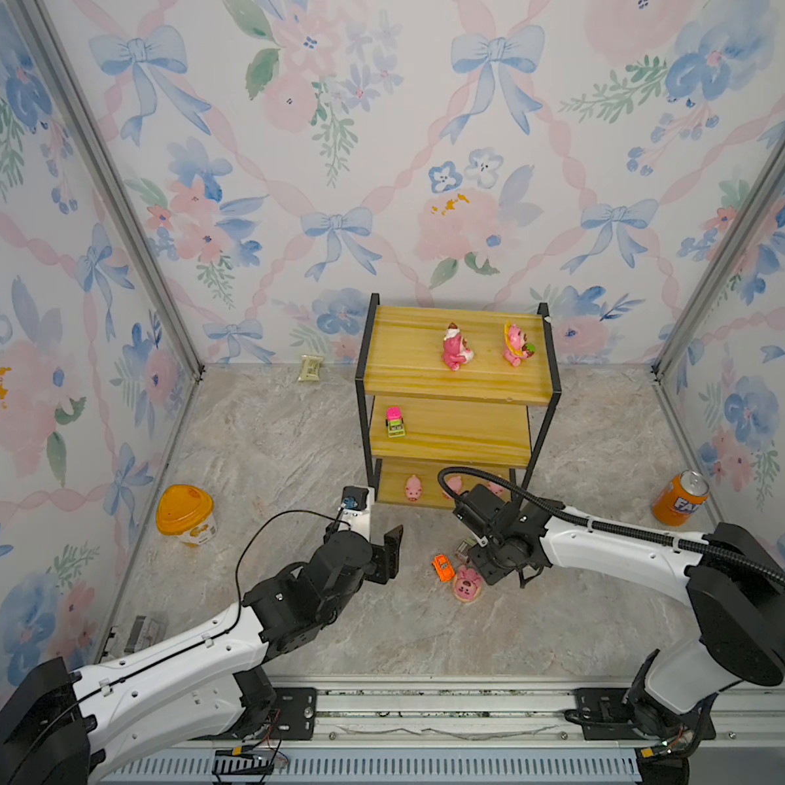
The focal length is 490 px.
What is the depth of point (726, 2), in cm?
70.7
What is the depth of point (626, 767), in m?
0.720
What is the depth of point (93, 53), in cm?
75.0
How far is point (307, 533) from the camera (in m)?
0.950
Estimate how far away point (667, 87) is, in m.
0.791
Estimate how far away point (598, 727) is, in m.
0.738
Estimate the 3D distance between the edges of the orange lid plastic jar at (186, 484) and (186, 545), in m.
0.110
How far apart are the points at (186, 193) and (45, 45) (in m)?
0.265
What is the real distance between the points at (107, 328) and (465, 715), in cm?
91.6
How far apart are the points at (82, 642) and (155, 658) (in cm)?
49.5
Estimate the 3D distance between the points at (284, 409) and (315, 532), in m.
0.328
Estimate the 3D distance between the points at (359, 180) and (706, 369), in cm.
85.2
